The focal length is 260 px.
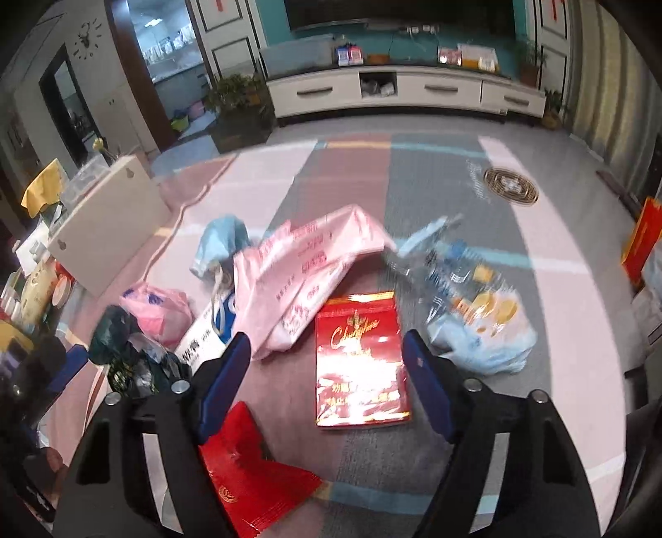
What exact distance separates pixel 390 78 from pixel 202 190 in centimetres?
156.2

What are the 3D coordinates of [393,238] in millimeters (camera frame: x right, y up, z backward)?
(61, 28, -232)

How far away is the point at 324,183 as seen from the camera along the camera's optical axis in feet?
0.995

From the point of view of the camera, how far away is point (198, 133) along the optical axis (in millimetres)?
2123

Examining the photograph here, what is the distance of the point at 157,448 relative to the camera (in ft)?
0.433

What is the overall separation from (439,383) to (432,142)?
0.382 metres

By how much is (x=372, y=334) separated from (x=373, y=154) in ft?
0.905

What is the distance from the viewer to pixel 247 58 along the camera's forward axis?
4.499 feet

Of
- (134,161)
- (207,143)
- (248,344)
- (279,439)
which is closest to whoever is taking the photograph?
(248,344)

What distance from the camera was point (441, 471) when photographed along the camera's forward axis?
0.109 m

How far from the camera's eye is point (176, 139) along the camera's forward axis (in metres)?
2.220

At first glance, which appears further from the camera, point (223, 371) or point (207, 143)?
point (207, 143)

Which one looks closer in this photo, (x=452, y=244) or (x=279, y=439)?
(x=279, y=439)

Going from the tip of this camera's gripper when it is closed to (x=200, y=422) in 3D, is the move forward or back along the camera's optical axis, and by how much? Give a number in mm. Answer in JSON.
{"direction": "back", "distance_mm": 71}

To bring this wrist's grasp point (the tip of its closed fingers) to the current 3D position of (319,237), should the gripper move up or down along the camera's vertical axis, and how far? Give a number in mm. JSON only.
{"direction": "up", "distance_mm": 58}

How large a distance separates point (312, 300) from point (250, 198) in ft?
0.667

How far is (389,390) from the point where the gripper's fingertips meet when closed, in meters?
0.047

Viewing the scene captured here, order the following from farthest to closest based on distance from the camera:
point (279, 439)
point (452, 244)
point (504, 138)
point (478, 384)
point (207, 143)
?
point (207, 143)
point (504, 138)
point (452, 244)
point (279, 439)
point (478, 384)

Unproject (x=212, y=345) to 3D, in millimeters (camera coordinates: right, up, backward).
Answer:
(-86, -57, -168)

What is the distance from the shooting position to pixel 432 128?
50.39 inches

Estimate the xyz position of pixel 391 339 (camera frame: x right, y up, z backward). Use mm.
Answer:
(39, -44, -151)

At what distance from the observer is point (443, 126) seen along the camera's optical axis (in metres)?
1.293

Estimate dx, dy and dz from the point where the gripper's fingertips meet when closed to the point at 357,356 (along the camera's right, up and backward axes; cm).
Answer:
(1.6, -1.7, -1.9)

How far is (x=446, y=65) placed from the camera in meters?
1.170

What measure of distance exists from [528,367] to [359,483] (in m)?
0.144

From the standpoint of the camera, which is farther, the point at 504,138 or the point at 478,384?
the point at 504,138

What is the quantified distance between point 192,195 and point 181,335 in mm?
264
